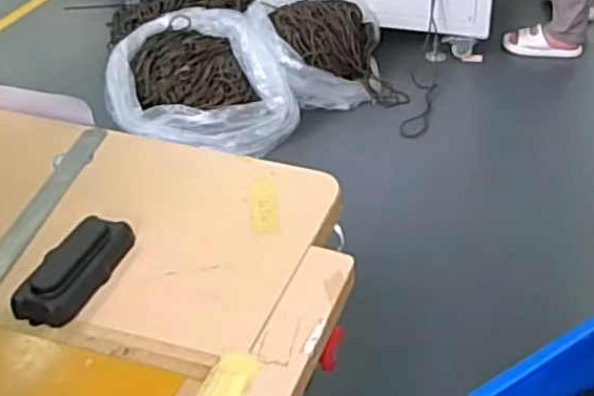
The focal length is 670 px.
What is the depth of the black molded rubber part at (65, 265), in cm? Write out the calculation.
Opposite edges: (122, 221), (30, 325)
Real size ≈ 11.4 cm
Apparent size = √((122 - 30)² + (325 - 221)²) = 139 px
Distance from the camera = focal length · real size / apparent size = 670 · 11.4 / 139 = 54.9 cm
